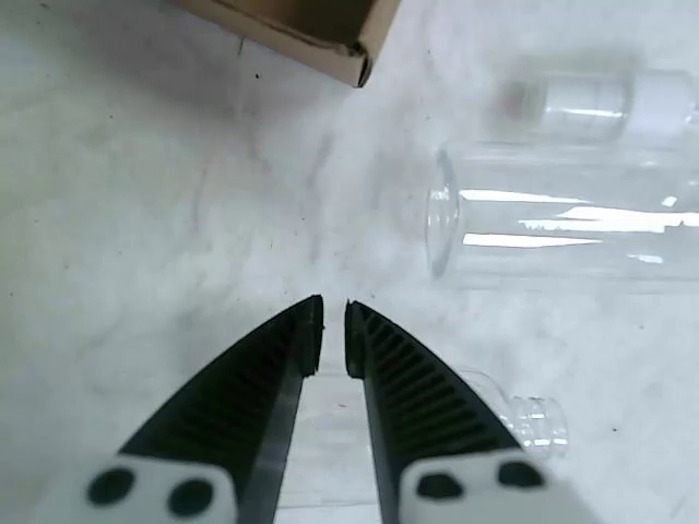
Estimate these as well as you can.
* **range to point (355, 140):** 6 in
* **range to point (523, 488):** 3 in
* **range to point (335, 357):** 7 in
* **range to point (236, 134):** 6 in
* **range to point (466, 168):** 6 in
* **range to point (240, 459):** 3 in
